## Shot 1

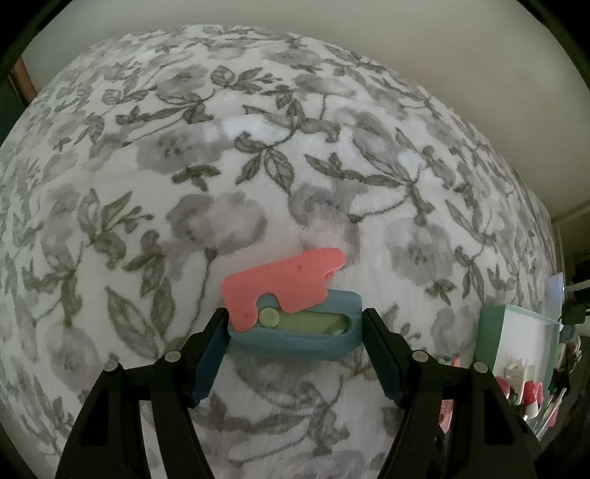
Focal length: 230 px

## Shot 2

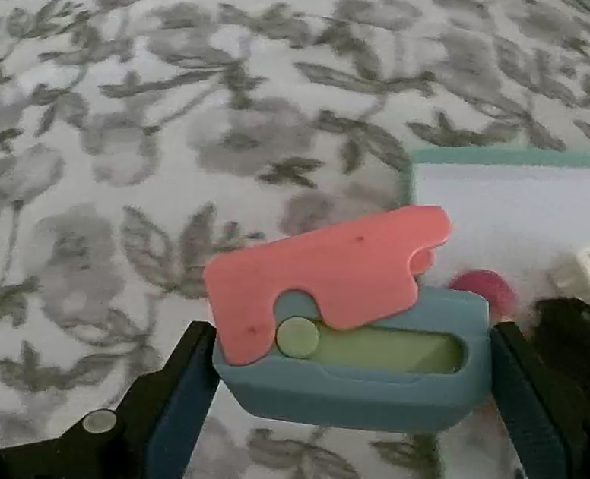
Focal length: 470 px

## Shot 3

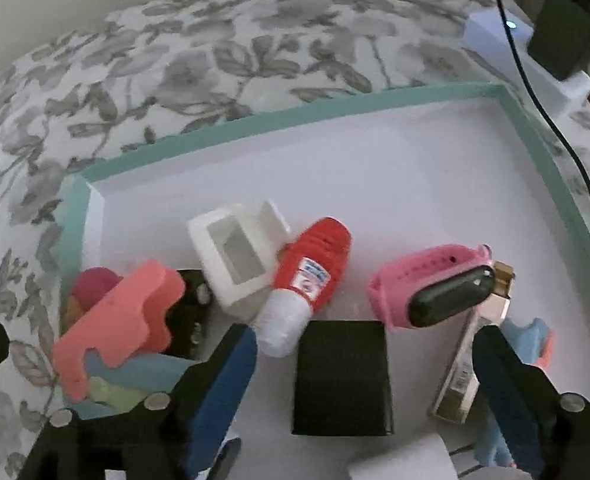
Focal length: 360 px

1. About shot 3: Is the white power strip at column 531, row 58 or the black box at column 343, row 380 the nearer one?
The black box.
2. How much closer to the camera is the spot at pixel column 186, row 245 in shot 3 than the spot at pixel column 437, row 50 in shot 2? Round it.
0.10 metres.
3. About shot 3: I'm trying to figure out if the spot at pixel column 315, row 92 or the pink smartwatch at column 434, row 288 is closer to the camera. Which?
The pink smartwatch at column 434, row 288.
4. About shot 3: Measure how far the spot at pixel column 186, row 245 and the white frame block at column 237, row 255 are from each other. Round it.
0.05 metres.
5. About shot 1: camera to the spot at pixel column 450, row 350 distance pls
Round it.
0.15 metres.
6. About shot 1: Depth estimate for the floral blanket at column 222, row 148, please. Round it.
0.15 metres.
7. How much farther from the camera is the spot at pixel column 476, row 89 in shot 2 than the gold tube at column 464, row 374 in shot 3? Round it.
0.16 metres.
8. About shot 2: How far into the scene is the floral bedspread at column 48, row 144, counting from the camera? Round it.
0.28 metres.
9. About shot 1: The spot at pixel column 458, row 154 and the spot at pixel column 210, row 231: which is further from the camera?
The spot at pixel column 458, row 154.
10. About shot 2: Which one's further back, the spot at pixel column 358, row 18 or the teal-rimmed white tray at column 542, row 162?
The spot at pixel column 358, row 18.
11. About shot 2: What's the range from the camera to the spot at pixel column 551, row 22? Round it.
0.34 metres.
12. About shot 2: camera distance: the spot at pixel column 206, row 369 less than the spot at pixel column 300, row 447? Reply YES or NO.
YES.
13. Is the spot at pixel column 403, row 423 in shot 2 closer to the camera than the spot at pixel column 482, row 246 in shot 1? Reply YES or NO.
YES.
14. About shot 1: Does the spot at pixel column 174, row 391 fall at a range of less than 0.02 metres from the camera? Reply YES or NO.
NO.
